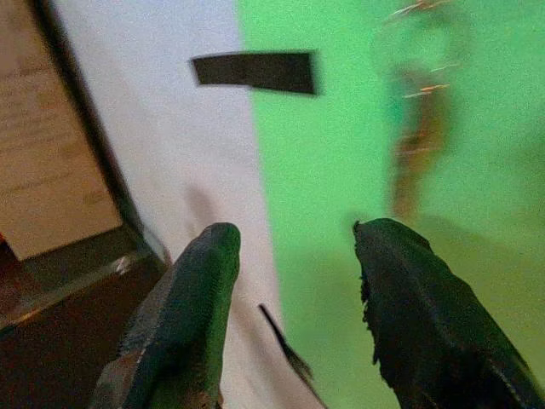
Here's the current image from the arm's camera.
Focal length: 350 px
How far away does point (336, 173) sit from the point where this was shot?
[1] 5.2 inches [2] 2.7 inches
[1] 5.2 inches
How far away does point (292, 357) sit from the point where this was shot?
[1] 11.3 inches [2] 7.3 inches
[1] 11.3 inches
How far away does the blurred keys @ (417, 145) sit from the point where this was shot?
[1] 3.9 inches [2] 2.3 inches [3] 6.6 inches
[1] 3.9 inches
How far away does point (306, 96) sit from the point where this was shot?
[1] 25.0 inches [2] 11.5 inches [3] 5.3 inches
[3] 5.3 inches
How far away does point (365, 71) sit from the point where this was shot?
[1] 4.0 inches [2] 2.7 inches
[1] 4.0 inches
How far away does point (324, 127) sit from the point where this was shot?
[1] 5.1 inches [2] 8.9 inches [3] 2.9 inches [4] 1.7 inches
[1] 5.1 inches
